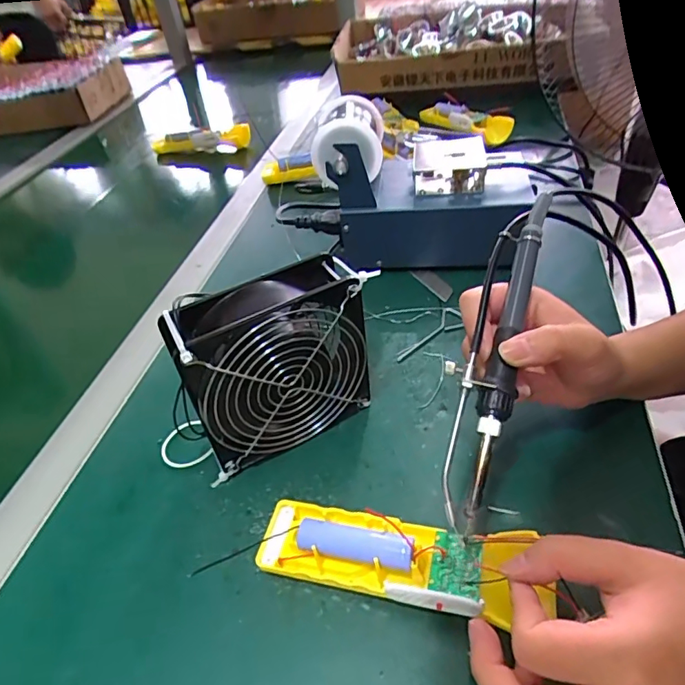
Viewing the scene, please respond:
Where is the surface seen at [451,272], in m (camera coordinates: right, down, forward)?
(0.107, -0.069, 0.487)

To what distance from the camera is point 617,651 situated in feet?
0.630

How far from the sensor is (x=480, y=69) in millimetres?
730

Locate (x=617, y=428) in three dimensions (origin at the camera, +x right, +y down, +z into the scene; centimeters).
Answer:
(19.0, 5.9, 34.3)

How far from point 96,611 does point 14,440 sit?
97.6 cm

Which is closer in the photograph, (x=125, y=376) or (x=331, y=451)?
(x=331, y=451)

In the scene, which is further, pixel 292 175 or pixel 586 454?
pixel 292 175

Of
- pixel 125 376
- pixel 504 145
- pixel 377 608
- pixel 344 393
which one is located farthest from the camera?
pixel 504 145

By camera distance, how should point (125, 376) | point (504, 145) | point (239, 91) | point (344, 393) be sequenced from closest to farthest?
point (344, 393), point (125, 376), point (504, 145), point (239, 91)

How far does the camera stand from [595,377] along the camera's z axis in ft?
0.968

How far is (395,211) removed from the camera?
18.12 inches

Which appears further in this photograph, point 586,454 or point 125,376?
point 125,376

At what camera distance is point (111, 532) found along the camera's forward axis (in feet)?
1.074

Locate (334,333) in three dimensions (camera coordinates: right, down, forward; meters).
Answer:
(-0.005, -0.006, 0.318)

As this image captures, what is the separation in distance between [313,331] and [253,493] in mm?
121

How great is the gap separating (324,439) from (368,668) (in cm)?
15.0

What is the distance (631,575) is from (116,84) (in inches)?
48.58

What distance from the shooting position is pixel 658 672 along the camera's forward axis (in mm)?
187

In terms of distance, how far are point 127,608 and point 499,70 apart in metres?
0.795

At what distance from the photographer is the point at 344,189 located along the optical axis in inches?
17.70

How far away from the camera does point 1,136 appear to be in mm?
1021

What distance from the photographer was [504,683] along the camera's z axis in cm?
20.9

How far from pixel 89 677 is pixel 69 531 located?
3.75 inches
